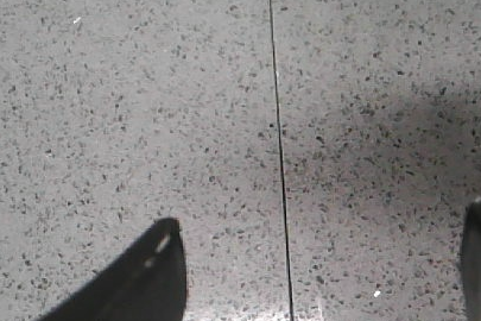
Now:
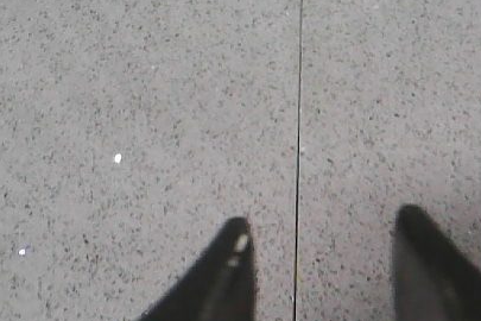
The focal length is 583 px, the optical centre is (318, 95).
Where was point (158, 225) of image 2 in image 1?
[114, 237]
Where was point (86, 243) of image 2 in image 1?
[27, 264]
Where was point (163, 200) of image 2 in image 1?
[115, 204]
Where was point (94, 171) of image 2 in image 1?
[22, 172]
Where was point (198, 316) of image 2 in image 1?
on the gripper
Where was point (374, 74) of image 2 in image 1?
[368, 17]
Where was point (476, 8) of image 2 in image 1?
out of view
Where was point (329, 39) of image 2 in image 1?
out of view
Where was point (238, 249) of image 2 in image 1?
on the gripper
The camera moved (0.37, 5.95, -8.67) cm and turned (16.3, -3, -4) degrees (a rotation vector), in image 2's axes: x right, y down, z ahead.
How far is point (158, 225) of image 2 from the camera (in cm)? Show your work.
In image 1: (114, 237)
Lens distortion: small
With the camera's turn undone = (114, 237) rotated by (-16.3, 3, 4) degrees = (110, 411)
Parallax in y = 411 - 225 = 186 px
Pixels from centre = 411 - 95 = 316 px
Depth = (focal length * move down - pixels from centre * move ahead) / parallax = (583 * 5.95 - 316 * (-8.67)) / 186 = (3468.85 - (-2739.72)) / 186 = 6208.57 / 186 = 33.4 cm
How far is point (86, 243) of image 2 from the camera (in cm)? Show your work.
In image 1: (27, 264)
Lens distortion: small
With the camera's turn undone = (27, 264) rotated by (-16.3, 3, 4) degrees = (11, 435)
Parallax in y = 435 - 243 = 192 px
Pixels from centre = 435 - 95 = 340 px
Depth = (focal length * move down - pixels from centre * move ahead) / parallax = (583 * 5.95 - 340 * (-8.67)) / 192 = (3468.85 - (-2947.8)) / 192 = 6416.65 / 192 = 33.4 cm
